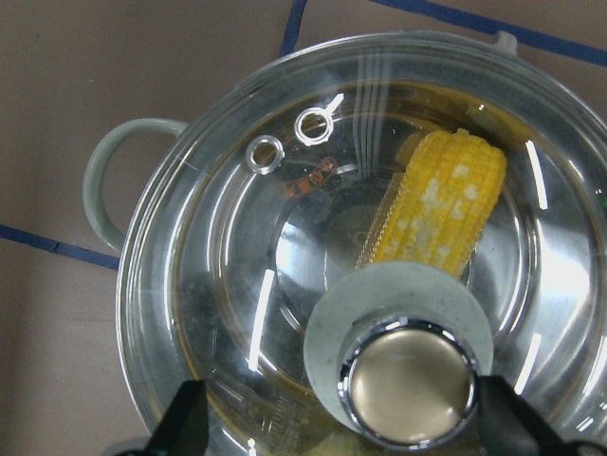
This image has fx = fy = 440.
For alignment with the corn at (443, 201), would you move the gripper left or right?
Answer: Right
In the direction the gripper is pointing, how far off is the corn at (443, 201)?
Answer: 73 mm
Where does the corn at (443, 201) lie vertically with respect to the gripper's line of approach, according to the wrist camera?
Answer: Up: 63 mm
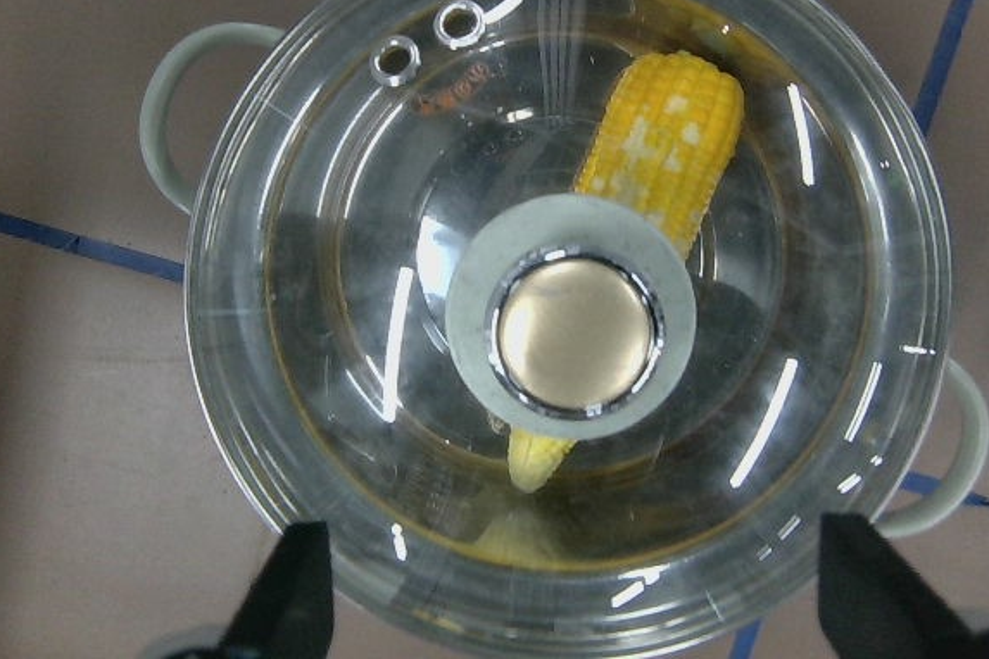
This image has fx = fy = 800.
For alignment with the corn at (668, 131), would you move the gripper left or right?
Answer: Right
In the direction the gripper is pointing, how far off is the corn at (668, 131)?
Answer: 137 mm
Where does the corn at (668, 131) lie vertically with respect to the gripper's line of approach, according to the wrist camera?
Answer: Up: 84 mm
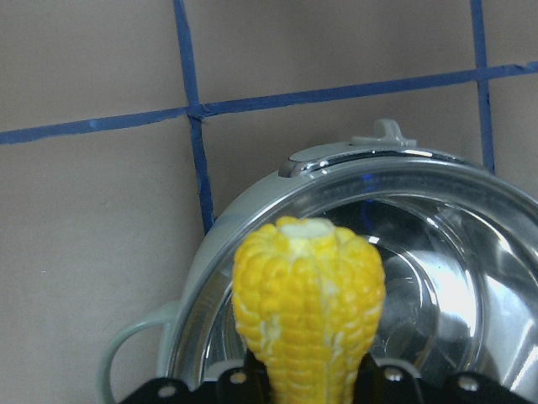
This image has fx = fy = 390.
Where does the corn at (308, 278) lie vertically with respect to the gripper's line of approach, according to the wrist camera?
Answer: Up: 38 mm
